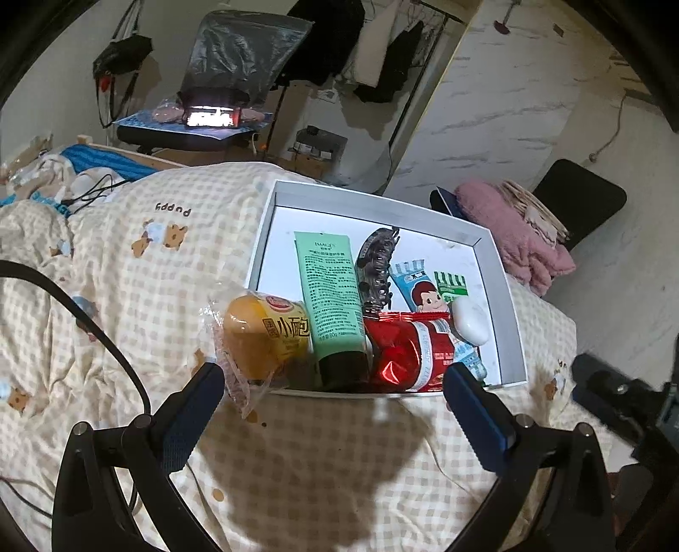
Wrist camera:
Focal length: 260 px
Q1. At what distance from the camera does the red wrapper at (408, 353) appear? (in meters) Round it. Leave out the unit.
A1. 0.18

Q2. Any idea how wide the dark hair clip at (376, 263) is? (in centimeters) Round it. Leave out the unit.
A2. 3

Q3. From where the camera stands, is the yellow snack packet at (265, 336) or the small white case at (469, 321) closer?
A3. yellow snack packet

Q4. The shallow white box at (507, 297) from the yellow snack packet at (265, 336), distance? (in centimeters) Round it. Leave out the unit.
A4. 25

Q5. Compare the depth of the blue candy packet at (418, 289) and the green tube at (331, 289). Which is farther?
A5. blue candy packet

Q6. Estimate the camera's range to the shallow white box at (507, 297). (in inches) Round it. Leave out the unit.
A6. 10

